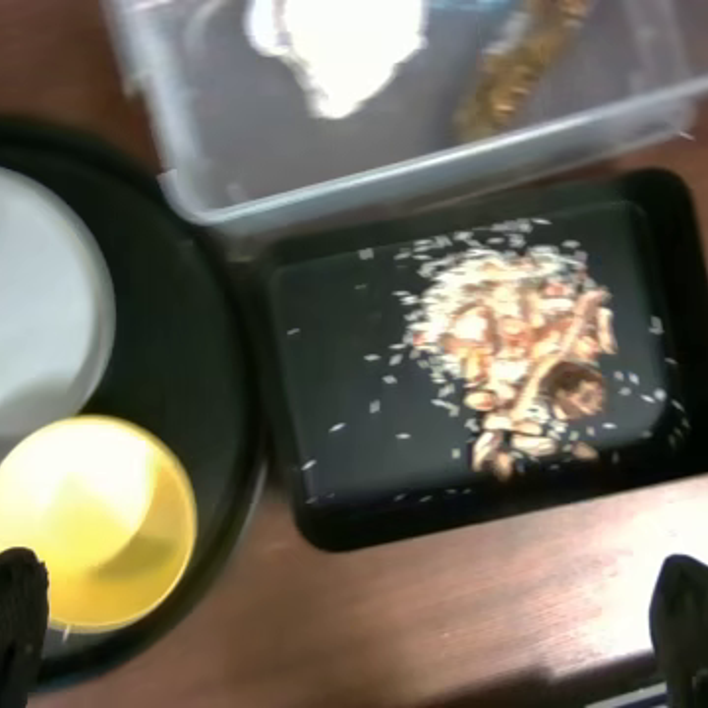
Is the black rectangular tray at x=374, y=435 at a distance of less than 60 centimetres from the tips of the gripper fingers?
Yes
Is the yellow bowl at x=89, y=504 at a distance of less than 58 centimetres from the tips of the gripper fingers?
Yes
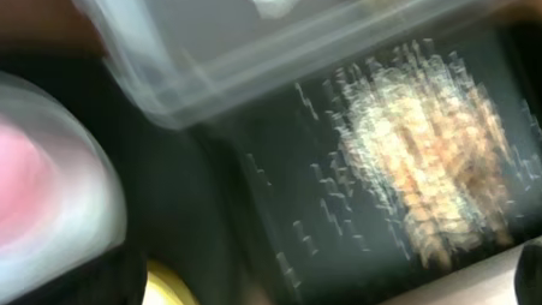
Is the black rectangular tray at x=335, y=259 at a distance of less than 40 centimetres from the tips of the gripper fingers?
Yes
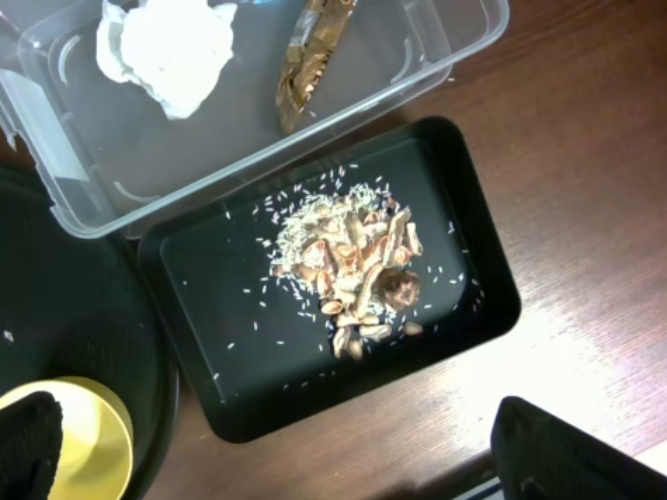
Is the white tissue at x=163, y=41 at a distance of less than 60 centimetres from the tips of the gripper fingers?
Yes
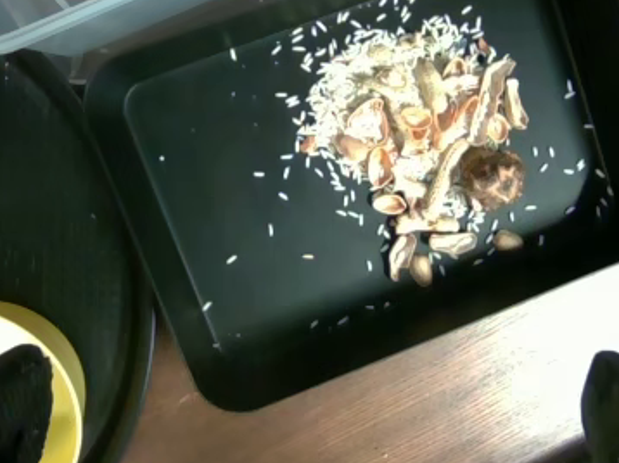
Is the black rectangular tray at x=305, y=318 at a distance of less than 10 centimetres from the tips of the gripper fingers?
No
